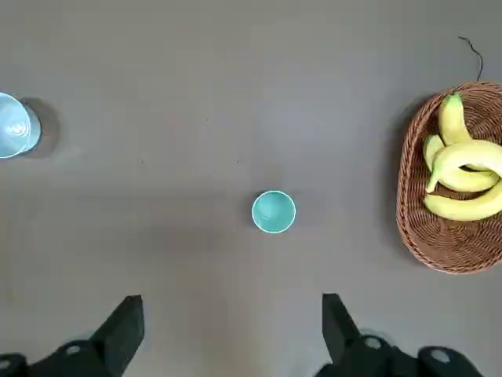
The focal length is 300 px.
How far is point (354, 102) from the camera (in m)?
0.59
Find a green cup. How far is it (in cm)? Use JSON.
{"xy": [274, 210], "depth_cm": 60.8}
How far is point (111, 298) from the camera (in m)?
0.65
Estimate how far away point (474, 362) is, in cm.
65.5
